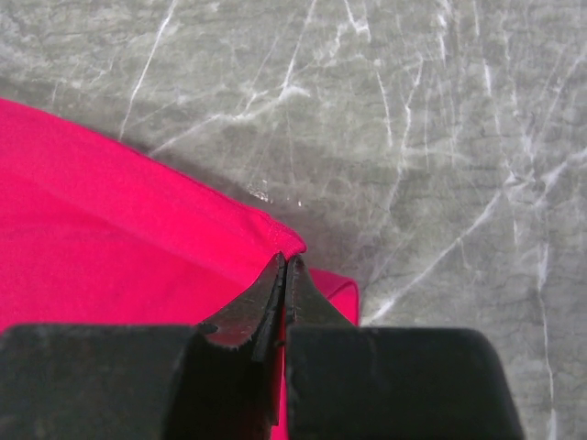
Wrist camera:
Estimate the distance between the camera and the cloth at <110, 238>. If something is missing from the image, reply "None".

I'd estimate 28.3 cm.

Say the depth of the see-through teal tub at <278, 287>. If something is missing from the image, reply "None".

None

